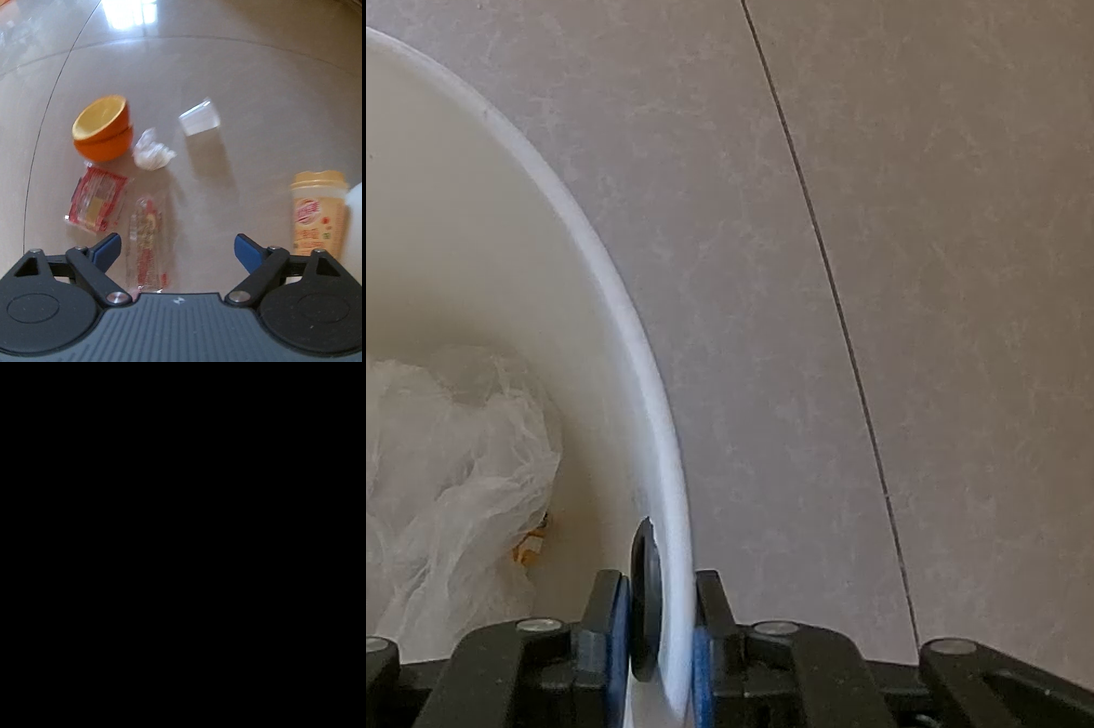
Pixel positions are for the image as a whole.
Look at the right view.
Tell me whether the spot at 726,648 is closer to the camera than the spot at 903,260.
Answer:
yes
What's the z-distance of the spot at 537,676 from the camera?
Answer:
0.087 m
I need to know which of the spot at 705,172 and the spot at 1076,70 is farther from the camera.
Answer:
the spot at 1076,70
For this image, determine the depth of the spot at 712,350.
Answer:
0.373 m
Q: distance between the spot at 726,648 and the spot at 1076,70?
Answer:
0.481 m
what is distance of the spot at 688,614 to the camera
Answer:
0.102 m
